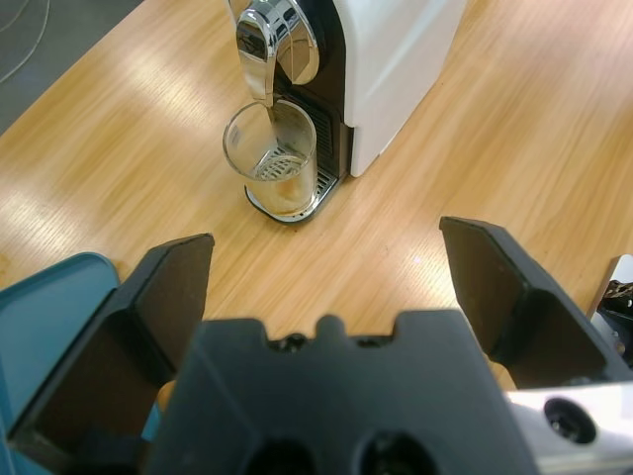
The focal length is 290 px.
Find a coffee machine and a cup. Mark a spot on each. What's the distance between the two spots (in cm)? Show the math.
Coffee machine: at (357, 63), depth ≈ 17.2 cm
Cup: at (269, 142), depth ≈ 29.9 cm
Offset across the image ≈ 7.5 cm
Depth offset = 29.9 - 17.2 = 12.7 cm
Distance = sqrt(offset across the image^2 + depth offset^2) = sqrt(7.5^2 + 12.7^2) = 14.7 cm
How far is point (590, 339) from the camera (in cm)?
6.1
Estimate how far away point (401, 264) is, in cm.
31.1
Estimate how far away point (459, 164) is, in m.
0.34
